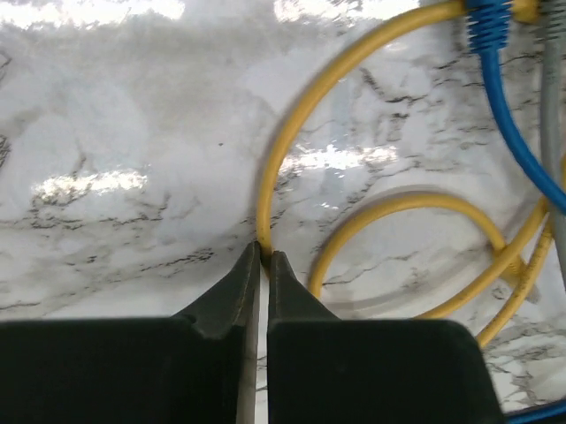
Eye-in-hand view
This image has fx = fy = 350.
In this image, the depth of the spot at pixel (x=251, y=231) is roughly 0.151 m.
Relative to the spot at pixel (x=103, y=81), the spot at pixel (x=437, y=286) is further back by 0.075 m.
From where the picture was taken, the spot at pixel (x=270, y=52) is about 0.121 m away.
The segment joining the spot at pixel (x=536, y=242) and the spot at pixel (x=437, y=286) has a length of 0.060 m.
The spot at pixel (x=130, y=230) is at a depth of 0.139 m.
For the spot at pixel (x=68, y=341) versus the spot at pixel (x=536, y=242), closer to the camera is the spot at pixel (x=68, y=341).
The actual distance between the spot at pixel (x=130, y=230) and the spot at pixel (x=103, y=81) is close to 0.057 m.
